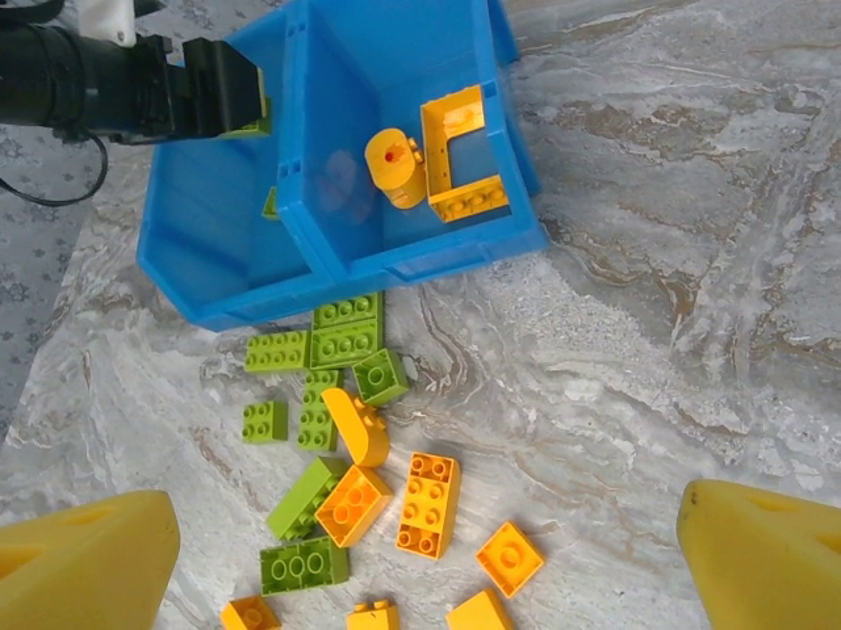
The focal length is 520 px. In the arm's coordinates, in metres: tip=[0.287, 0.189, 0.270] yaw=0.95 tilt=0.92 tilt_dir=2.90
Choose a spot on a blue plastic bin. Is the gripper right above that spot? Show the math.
Blue plastic bin: at (351, 66)
Spot straight below the gripper: (617, 518)
Error right in the image ≈ -0.158 m
Error up in the image ≈ 0.379 m
Image right, in the arm's axes = (cos(yaw), sin(yaw)) = (cos(0.95), sin(0.95)) = (0.582, 0.813)
Image up, in the arm's axes = (-sin(yaw), cos(yaw)) = (-0.813, 0.582)
Move = error right · image right + error up · image up = -0.158 · (0.582, 0.813) + 0.379 · (-0.813, 0.582) = (-0.400, 0.092) m
New position = tip + move = (0.287, 0.189) + (-0.400, 0.092) = (-0.113, 0.281) m
Length of the move = √((-0.400)² + 0.092²) = 0.410 m
Lined up (within 0.02 m)? 0.410 ≥ 0.02, so no
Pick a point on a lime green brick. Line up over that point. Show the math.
Lime green brick: at (281, 351)
Spot straight below the gripper: (617, 518)
Error right in the image ≈ -0.245 m
Error up in the image ≈ 0.137 m
Image right, in the arm's axes = (cos(yaw), sin(yaw)) = (cos(0.95), sin(0.95)) = (0.582, 0.813)
Image up, in the arm's axes = (-sin(yaw), cos(yaw)) = (-0.813, 0.582)
Move = error right · image right + error up · image up = -0.245 · (0.582, 0.813) + 0.137 · (-0.813, 0.582) = (-0.254, -0.119) m
New position = tip + move = (0.287, 0.189) + (-0.254, -0.119) = (0.033, 0.070) m
Length of the move = √((-0.254)² + (-0.119)²) = 0.280 m
Lined up already (within 0.02 m)? 0.280 ≥ 0.02, so no
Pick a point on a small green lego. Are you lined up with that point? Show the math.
Small green lego: at (381, 374)
Spot straight below the gripper: (617, 518)
Error right in the image ≈ -0.152 m
Error up in the image ≈ 0.105 m
Image right, in the arm's axes = (cos(yaw), sin(yaw)) = (cos(0.95), sin(0.95)) = (0.582, 0.813)
Image up, in the arm's axes = (-sin(yaw), cos(yaw)) = (-0.813, 0.582)
Move = error right · image right + error up · image up = -0.152 · (0.582, 0.813) + 0.105 · (-0.813, 0.582) = (-0.174, -0.062) m
New position = tip + move = (0.287, 0.189) + (-0.174, -0.062) = (0.113, 0.127) m
Length of the move = √((-0.174)² + (-0.062)²) = 0.185 m
Lined up (within 0.02 m)? 0.185 ≥ 0.02, so no
